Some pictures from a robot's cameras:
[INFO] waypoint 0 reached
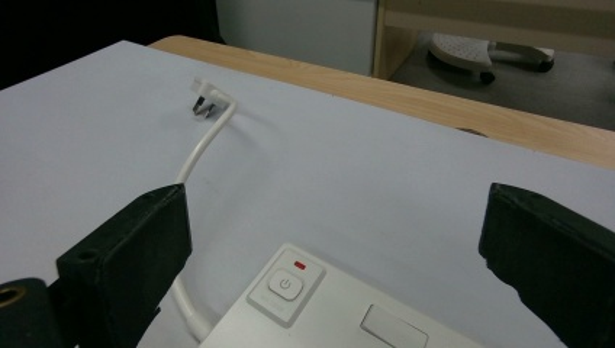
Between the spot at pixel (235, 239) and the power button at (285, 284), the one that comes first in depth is the power button at (285, 284).
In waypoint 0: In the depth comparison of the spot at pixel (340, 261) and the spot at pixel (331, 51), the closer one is the spot at pixel (340, 261).
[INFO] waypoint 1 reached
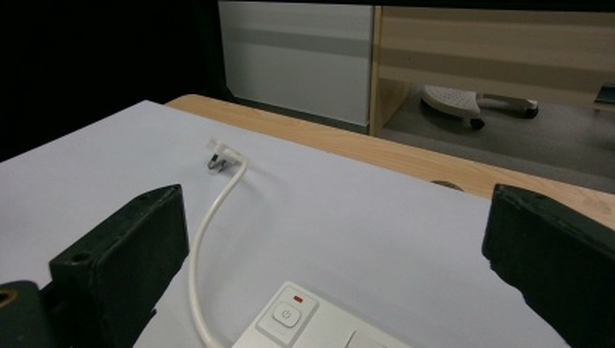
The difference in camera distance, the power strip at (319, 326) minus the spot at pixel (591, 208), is -12.8 cm.
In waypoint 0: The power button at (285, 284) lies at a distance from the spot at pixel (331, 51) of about 147.0 cm.
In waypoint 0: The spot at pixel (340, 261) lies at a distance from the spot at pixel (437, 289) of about 6.1 cm.
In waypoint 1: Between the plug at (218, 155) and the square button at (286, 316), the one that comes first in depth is the square button.
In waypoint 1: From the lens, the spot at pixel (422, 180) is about 35.6 cm away.
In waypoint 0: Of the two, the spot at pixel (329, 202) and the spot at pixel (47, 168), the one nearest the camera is the spot at pixel (329, 202).
